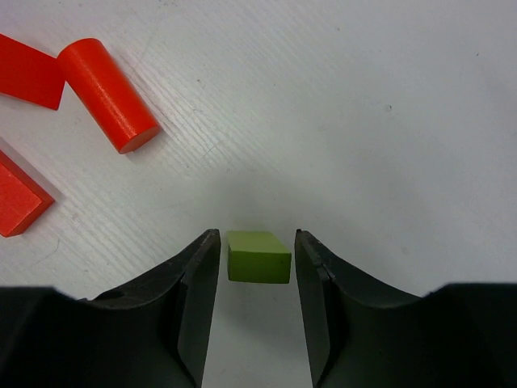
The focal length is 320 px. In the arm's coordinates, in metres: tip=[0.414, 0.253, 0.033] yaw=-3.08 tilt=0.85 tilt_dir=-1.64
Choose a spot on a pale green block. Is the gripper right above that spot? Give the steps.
Pale green block: pixel (258, 256)
Going straight down, the gripper lands at: (255, 237)
Error right in the image ≈ -0.002 m
Error up in the image ≈ -0.004 m
Image right, in the arm's axes = (cos(yaw), sin(yaw)) = (cos(-3.08), sin(-3.08)) = (-0.998, -0.062)
Image up, in the arm's axes = (-sin(yaw), cos(yaw)) = (0.062, -0.998)
Move = error right · image right + error up · image up = -0.002 · (-0.998, -0.062) + (-0.004) · (0.062, -0.998) = (0.002, 0.004) m
New position = tip + move = (0.414, 0.253) + (0.002, 0.004) = (0.416, 0.257) m
Distance to move = √(0.002² + 0.004²) = 0.004 m
Lined up (within 0.02 m)? 0.004 < 0.02, so yes
